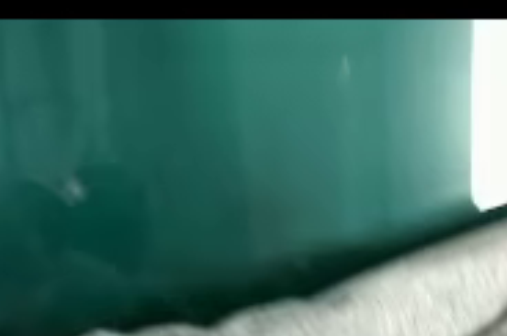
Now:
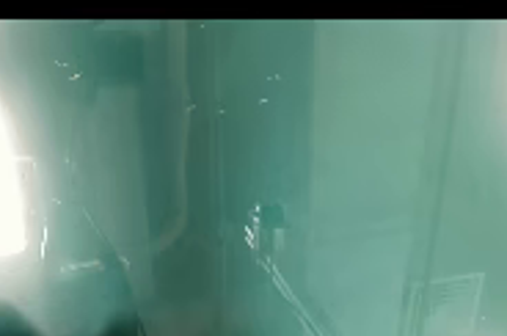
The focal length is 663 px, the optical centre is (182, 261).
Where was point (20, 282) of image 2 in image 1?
out of view
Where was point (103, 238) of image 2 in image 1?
out of view
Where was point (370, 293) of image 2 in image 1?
out of view
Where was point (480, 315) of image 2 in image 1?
out of view
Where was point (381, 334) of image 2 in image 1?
out of view
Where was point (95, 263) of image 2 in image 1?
out of view
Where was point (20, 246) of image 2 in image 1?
out of view
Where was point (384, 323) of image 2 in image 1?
out of view
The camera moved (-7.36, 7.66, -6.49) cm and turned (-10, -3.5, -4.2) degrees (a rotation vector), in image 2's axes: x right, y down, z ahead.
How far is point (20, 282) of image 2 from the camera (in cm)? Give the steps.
In image 1: out of view, so can't triangulate
Estimated depth ≈ 31.2 cm
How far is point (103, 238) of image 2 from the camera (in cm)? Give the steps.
In image 1: out of view, so can't triangulate
Estimated depth ≈ 31.3 cm
